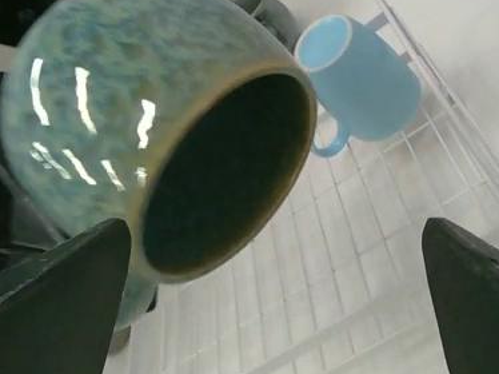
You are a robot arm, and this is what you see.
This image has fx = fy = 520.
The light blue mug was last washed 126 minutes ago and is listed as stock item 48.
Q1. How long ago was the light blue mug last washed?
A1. It was last washed 126 minutes ago.

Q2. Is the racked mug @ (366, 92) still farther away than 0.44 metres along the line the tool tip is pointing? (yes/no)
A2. no

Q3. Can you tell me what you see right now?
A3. A shiny speckled green vessel fills much of the view, with a light blue mug behind it by a white wire rack and two dark gripper fingers at the lower edges.

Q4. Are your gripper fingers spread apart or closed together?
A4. They are spread apart.

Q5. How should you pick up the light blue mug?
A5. Gently, without squeezing hard.

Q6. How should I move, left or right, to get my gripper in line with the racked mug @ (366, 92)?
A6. right

